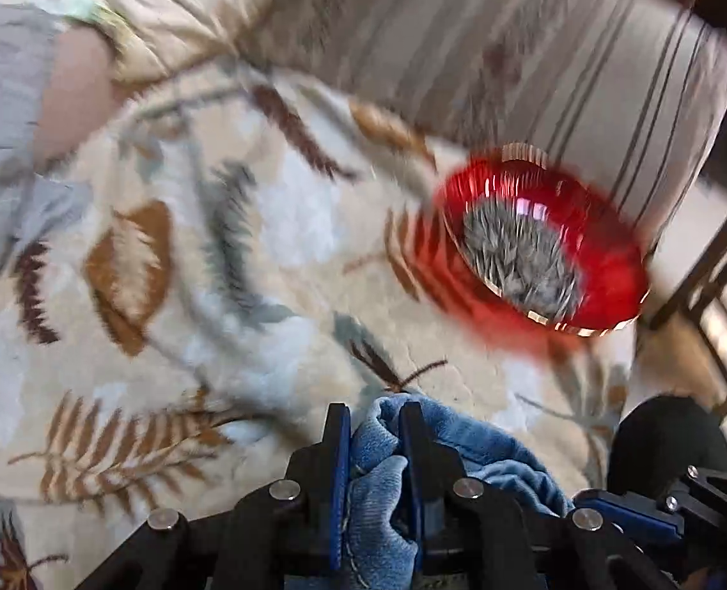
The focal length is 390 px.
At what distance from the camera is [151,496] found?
0.202 m

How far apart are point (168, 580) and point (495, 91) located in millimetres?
476

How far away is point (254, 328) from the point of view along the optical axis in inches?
8.91

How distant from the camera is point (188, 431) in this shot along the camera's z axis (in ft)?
0.742

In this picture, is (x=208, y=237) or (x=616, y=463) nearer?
(x=616, y=463)

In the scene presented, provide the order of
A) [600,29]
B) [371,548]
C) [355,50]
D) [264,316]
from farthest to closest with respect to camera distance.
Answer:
[355,50] → [600,29] → [264,316] → [371,548]

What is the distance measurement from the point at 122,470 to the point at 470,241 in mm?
327

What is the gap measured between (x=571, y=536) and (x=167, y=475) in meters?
0.237

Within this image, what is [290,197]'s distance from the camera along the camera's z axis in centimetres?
36.1

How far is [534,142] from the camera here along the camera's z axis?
0.378 meters

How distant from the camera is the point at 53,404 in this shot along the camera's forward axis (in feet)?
0.731

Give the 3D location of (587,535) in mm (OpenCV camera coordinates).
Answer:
(45, 48, 58)

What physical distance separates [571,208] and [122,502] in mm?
468

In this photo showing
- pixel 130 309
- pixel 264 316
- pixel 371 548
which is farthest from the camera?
pixel 130 309

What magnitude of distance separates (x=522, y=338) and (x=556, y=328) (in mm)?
37

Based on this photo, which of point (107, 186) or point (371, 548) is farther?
point (107, 186)

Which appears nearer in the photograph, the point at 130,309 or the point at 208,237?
the point at 130,309

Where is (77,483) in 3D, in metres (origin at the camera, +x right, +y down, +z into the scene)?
(-0.194, 0.123, 0.188)

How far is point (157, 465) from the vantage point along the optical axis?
0.680 ft

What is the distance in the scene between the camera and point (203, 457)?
0.221 meters

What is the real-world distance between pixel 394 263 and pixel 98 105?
18.83 inches

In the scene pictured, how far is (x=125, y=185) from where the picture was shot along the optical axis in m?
0.353

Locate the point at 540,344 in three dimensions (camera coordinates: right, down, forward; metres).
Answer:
(0.143, 0.039, 0.293)
